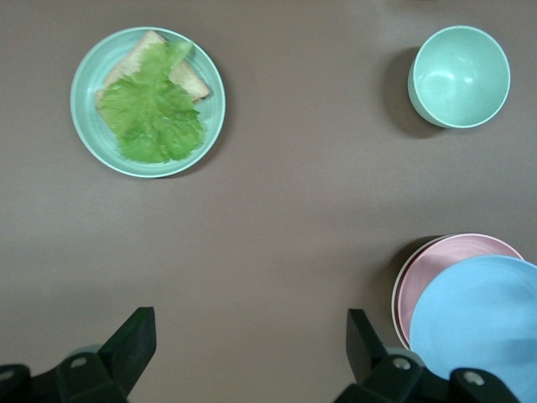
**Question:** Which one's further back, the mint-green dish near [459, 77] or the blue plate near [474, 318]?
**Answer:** The mint-green dish, it's more distant.

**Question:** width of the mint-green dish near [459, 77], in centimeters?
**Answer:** Around 13.5 cm, I'd say.

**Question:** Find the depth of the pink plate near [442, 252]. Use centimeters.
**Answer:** It's 46.0 cm away.

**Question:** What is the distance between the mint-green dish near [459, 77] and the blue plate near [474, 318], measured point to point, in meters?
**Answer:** Straight line: 0.326 m.

